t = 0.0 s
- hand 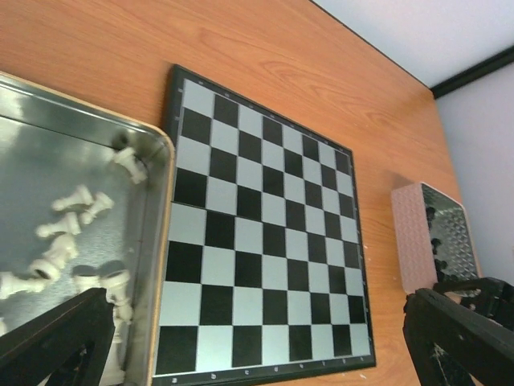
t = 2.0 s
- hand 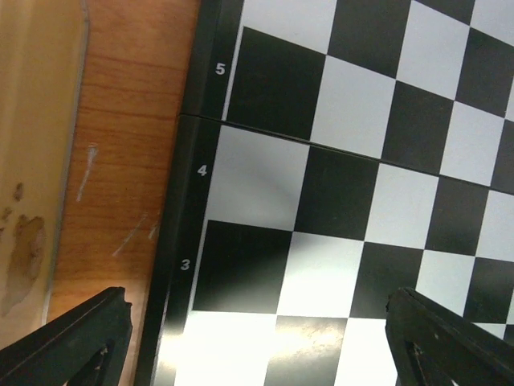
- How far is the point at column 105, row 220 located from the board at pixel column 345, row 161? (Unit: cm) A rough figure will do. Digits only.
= 9
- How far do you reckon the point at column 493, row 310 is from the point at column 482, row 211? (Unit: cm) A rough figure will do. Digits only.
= 5
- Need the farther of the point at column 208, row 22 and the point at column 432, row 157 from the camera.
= point at column 432, row 157
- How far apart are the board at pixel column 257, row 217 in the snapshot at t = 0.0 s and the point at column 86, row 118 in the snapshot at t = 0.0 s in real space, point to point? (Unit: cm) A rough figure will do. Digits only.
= 17
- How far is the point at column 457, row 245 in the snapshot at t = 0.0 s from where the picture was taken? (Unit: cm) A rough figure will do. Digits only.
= 57
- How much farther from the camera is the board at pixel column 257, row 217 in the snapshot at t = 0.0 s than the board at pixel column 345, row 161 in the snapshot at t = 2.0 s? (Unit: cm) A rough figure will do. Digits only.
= 19
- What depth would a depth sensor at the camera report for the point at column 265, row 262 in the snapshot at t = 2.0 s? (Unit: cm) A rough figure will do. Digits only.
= 11
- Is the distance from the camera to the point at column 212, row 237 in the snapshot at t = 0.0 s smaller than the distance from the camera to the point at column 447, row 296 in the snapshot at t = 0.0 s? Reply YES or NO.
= YES
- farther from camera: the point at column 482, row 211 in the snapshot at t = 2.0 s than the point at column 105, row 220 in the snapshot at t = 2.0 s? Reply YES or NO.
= YES
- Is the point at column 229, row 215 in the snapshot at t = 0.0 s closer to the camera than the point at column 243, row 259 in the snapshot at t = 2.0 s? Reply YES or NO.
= NO
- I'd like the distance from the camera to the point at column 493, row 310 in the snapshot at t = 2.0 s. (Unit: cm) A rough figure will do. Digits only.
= 15
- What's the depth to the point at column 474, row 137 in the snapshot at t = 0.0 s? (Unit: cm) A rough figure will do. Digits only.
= 79
